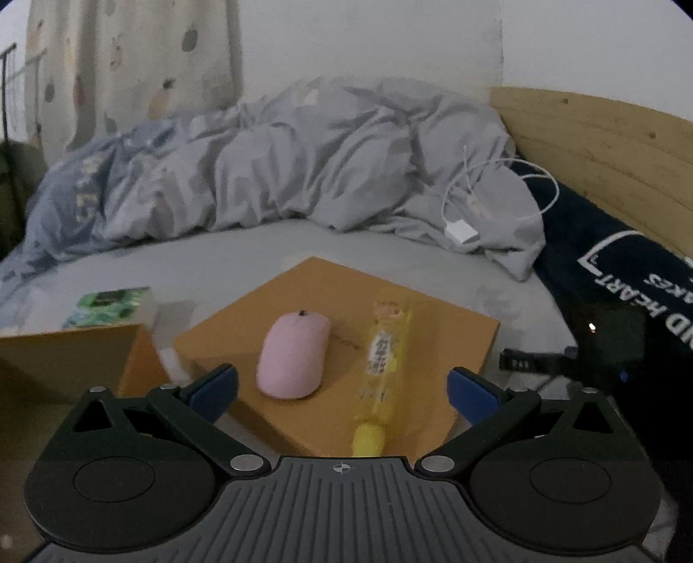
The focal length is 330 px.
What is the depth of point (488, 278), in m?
0.54
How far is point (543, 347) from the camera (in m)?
0.39
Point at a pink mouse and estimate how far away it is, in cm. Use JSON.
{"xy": [292, 356], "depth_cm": 27.7}
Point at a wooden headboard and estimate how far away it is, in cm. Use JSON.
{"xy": [557, 126], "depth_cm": 73.3}
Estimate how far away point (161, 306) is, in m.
0.46
